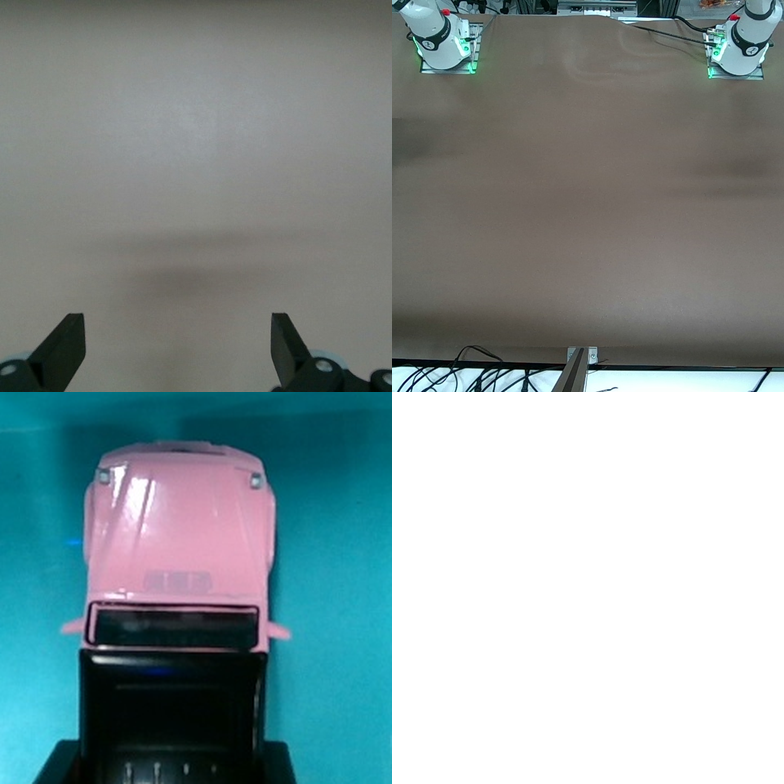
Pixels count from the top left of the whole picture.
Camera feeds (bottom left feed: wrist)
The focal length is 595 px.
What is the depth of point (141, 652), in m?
0.14
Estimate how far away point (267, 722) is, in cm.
20.6
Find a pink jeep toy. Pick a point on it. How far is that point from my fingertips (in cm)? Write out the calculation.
Where the fingertips would meet: at (174, 774), depth ≈ 16.4 cm
Pink jeep toy: at (178, 556), depth ≈ 15.3 cm
Forward = object depth − fingertip depth = 15.3 − 16.4 = -1.1 cm
Right of the fingertips ≈ 0.2 cm
Down from the fingertips ≈ -6.0 cm
Straight-line distance = √(forward² + right² + down²) = √((-1.1)² + 0.2² + (-6.0)²) = 6.1 cm
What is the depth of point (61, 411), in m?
0.17
